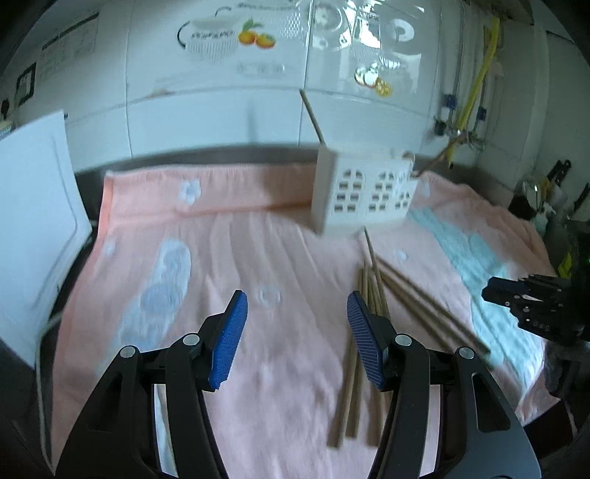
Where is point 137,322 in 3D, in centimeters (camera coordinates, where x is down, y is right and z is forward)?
(9.8, -18.7, 20.5)

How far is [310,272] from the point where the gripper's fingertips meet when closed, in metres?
0.173

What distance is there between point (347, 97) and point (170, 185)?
1.225 ft

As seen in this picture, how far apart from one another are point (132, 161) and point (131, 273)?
0.220 m

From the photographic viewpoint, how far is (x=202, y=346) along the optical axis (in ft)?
0.230

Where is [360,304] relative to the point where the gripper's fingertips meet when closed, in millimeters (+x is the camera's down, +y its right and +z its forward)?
(-3, 30, -29)

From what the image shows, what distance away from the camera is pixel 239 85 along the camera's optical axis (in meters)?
0.318

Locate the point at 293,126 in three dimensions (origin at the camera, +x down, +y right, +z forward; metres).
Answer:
(-0.212, -0.008, 0.395)

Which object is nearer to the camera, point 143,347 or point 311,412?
point 311,412

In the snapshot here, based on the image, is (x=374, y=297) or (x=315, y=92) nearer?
(x=374, y=297)

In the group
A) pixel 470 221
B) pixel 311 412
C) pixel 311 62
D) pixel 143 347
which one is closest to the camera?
pixel 311 412

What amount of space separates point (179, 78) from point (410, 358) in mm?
447

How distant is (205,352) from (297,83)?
42.4cm

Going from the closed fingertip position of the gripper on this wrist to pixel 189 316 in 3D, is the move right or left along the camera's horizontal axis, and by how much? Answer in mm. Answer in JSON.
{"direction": "left", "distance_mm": 122}

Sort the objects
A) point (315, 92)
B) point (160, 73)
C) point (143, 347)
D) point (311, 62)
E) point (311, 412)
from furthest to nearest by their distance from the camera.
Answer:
point (315, 92) → point (311, 62) → point (160, 73) → point (143, 347) → point (311, 412)

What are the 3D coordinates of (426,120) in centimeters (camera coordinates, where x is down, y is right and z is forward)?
(-29.7, 32.4, 44.9)

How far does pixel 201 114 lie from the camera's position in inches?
13.03

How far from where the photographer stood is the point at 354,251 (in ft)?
1.140

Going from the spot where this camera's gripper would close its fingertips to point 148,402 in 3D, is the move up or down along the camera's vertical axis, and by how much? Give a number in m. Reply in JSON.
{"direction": "down", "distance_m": 0.020}

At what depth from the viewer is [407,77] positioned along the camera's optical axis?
37.0 cm

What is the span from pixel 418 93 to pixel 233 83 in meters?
0.413

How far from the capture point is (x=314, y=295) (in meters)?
0.271

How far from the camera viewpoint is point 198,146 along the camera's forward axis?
36.5 cm

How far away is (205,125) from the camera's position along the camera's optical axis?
13.63 inches

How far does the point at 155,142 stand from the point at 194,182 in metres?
0.114

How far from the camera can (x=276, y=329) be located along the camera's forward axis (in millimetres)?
227

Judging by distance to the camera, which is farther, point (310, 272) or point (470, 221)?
point (470, 221)
